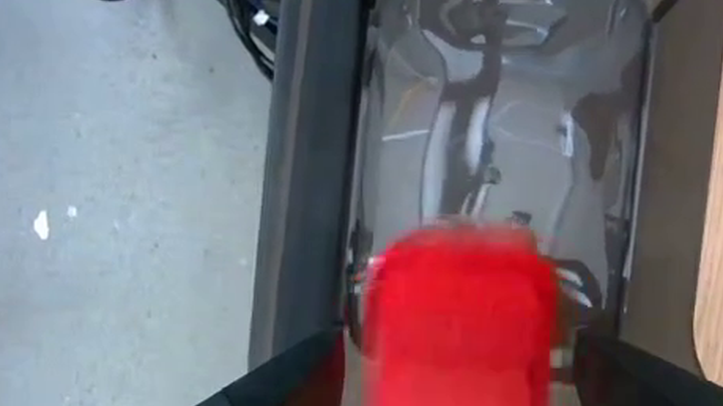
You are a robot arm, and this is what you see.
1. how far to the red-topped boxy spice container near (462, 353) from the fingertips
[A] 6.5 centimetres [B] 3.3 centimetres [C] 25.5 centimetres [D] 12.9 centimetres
B
